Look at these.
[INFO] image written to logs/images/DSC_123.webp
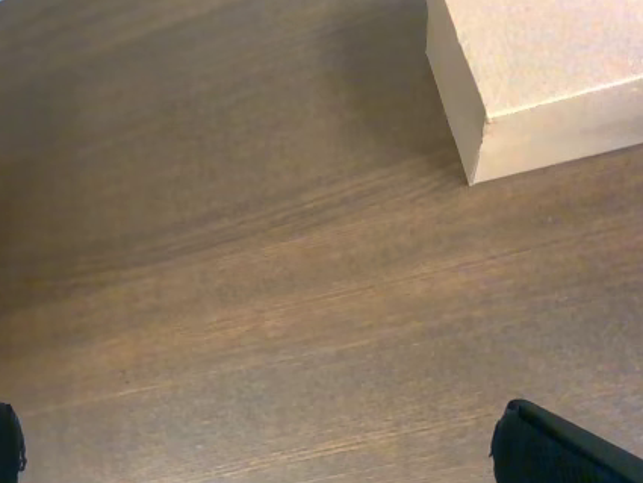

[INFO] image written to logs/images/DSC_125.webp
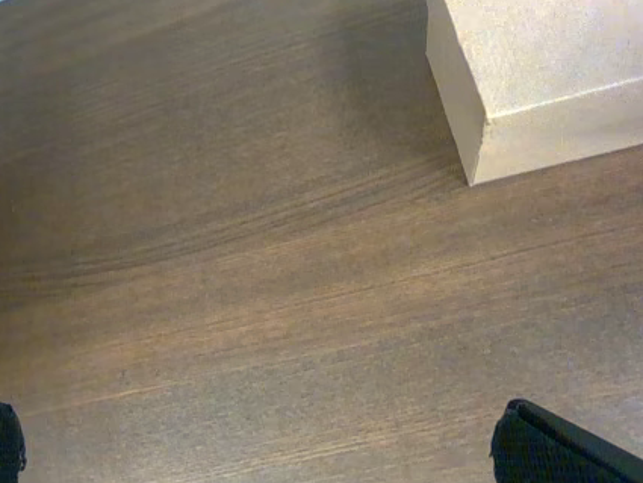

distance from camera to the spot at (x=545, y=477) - 8.3cm
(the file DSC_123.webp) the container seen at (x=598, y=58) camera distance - 29.5cm
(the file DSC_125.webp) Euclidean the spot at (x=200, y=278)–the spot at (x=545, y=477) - 34.8cm
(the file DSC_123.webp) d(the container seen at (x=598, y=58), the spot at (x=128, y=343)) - 38.0cm
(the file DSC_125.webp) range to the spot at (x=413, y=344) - 35.7cm
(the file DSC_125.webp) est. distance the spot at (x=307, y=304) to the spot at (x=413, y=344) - 8.3cm
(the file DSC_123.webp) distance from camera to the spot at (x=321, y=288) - 38.2cm
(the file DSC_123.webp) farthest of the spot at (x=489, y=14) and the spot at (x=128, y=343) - The spot at (x=128, y=343)
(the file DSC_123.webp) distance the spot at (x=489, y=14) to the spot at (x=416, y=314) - 20.1cm
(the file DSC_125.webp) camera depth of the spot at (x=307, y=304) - 37.9cm
